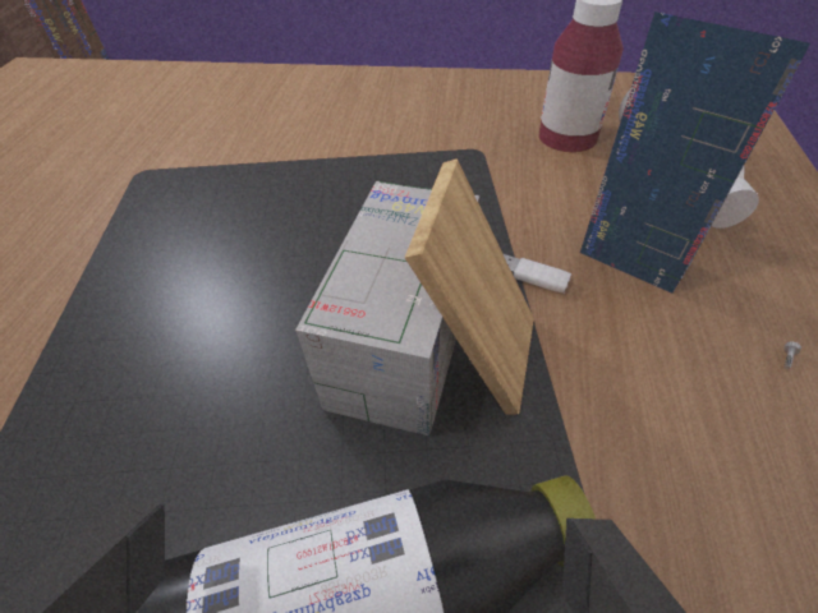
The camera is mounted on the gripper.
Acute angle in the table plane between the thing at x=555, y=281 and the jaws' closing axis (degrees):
25
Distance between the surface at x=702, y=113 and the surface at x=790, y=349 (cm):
13.7
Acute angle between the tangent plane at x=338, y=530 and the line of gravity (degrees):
60
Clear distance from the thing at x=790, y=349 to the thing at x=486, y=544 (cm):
15.1
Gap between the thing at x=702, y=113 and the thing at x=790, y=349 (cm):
6.1
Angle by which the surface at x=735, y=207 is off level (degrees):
90
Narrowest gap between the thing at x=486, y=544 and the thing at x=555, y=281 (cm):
12.8
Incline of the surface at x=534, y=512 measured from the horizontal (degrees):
24
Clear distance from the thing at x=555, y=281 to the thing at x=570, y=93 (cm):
14.0
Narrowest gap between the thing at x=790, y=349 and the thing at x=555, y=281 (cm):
11.7
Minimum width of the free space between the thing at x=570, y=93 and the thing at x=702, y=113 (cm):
9.3
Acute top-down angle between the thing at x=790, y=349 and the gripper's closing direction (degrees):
56
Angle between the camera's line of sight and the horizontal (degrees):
49
